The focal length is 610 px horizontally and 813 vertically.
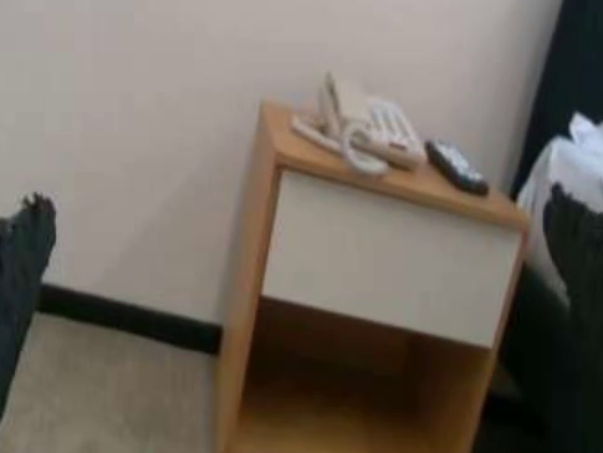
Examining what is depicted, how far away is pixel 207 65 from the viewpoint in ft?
3.722

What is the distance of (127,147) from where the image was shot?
115.8cm

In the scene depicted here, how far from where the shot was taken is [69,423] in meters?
1.005

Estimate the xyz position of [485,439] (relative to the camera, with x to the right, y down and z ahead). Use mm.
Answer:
(386, 338, 1306)

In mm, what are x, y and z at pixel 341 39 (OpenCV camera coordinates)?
(74, -267, 1152)

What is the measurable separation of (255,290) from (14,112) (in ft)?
1.908

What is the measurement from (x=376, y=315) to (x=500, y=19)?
0.544 metres

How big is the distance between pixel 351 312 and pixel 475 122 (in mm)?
485

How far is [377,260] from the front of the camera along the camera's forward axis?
2.935 ft

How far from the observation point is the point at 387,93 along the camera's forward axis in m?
1.190

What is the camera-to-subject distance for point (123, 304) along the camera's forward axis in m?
1.241

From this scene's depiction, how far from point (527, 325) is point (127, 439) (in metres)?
0.738

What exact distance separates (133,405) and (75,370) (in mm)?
128

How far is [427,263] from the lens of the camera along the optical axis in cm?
90.7

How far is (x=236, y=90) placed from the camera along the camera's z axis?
115.4 centimetres

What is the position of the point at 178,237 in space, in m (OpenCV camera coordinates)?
(-0.253, 0.016, 1.220)

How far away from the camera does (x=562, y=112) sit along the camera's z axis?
3.884ft

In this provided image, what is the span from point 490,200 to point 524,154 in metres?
0.339
